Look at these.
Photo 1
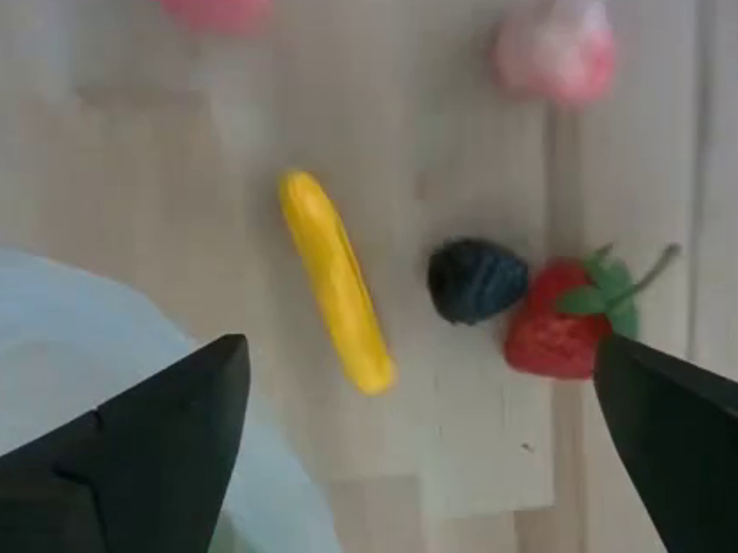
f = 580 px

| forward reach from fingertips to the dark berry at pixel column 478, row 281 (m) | 0.05 |
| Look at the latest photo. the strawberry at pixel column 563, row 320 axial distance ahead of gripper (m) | 0.05 |
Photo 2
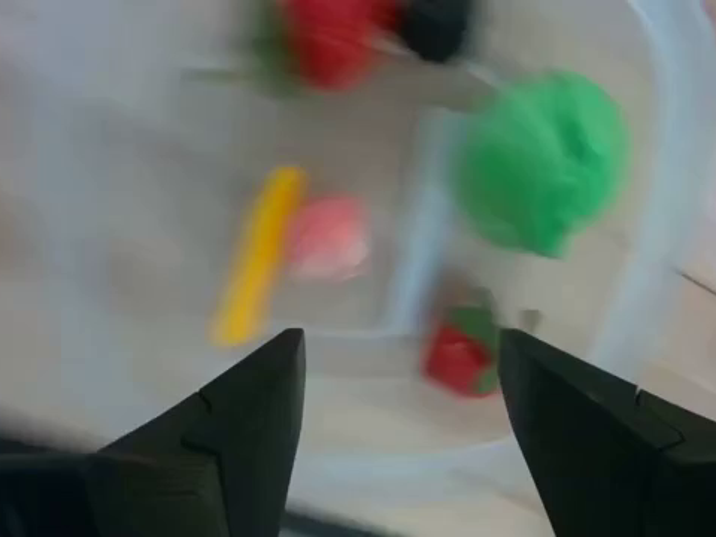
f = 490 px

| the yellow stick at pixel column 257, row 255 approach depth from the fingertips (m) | 0.07 |
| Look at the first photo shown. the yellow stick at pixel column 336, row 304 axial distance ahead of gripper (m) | 0.06 |
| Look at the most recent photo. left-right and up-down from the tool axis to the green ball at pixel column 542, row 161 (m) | 0.04 right and 0.03 up |
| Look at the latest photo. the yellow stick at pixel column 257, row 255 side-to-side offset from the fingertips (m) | 0.05 left |
